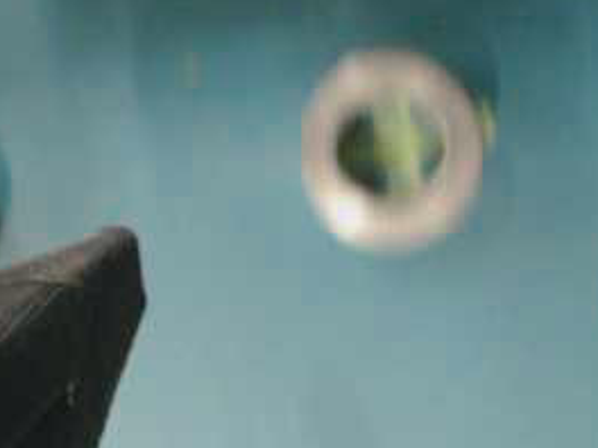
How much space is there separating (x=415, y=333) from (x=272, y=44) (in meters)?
0.047

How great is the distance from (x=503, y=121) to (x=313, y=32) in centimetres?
3.0

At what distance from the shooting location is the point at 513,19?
0.205 metres

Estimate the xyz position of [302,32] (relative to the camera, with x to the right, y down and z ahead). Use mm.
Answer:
(1, -27, 207)

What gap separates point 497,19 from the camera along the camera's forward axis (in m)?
0.205

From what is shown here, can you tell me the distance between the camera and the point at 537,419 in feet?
0.714

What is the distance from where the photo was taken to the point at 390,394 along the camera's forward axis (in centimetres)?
21.8

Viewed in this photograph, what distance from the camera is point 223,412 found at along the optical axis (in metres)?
0.219

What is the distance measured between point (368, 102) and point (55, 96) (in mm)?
44

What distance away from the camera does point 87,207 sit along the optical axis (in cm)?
21.4

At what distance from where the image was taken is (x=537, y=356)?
0.707 feet

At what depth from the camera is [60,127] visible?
0.212 metres

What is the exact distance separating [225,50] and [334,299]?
3.9cm

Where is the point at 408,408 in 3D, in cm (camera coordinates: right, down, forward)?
(1.6, 2.7, 21.8)

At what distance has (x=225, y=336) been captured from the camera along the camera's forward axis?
21.7 centimetres

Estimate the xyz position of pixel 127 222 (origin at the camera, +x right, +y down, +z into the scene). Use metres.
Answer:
(-0.025, 0.000, 0.214)

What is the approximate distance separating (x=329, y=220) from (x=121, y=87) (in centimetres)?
3.5

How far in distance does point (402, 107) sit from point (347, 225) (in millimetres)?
18
